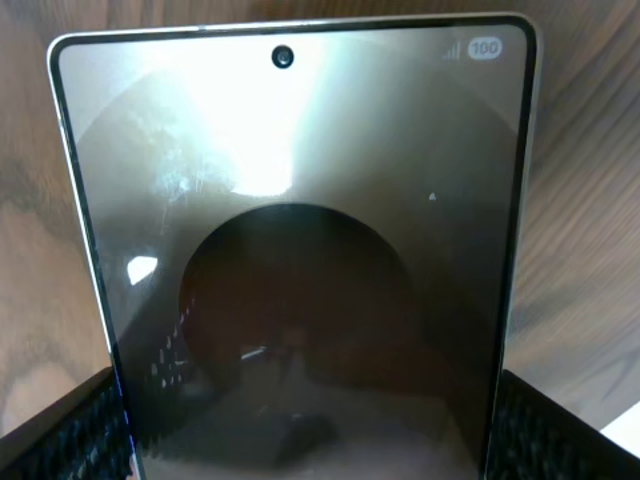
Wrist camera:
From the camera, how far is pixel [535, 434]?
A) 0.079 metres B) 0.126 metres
A)
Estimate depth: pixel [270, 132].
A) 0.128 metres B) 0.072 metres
B)
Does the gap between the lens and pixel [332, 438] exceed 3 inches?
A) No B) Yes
B)
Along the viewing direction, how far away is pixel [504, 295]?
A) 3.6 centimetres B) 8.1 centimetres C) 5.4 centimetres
B)
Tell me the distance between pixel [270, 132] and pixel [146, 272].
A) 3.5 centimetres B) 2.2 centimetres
A)
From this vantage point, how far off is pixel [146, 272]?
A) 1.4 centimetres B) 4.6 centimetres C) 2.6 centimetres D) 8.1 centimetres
D)
